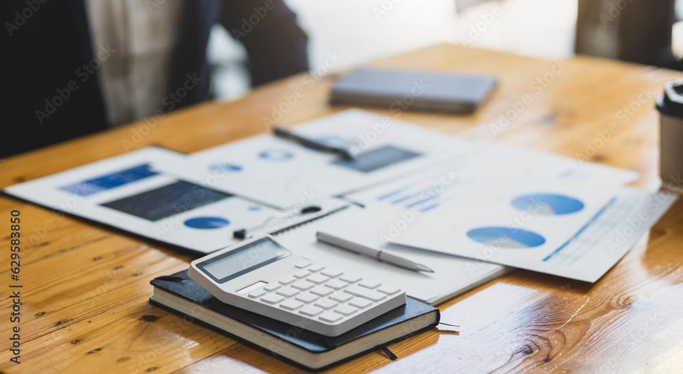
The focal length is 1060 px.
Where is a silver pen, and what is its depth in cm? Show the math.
Pixel: (371, 252)
Opposite edges: (315, 234), (433, 271)
Size in the image = √((433 - 315)² + (271 - 234)²) = 124 px
Real size ≈ 10.0 cm
Depth = focal length · real size / size in the image = 1060 · 10.0 / 124 = 85.5 cm
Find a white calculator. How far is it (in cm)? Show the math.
Pixel: (292, 286)
Opposite edges: (192, 264), (401, 305)
Size in the image = √((401 - 192)² + (305 - 264)²) = 213 px
Real size ≈ 15.8 cm
Depth = focal length · real size / size in the image = 1060 · 15.8 / 213 = 78.6 cm
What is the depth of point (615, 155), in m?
1.07
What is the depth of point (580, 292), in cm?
82.4
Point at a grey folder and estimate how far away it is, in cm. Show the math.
Pixel: (413, 91)
Opposite edges: (332, 88), (491, 91)
Size in the image = √((491 - 332)² + (91 - 88)²) = 159 px
Real size ≈ 19.3 cm
Depth = focal length · real size / size in the image = 1060 · 19.3 / 159 = 128.7 cm
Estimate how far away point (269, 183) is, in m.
1.02
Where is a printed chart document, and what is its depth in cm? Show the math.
Pixel: (515, 210)
Opposite edges: (345, 196), (662, 213)
Size in the image = √((662 - 345)² + (213 - 196)²) = 317 px
Real size ≈ 28.5 cm
Depth = focal length · real size / size in the image = 1060 · 28.5 / 317 = 95.3 cm
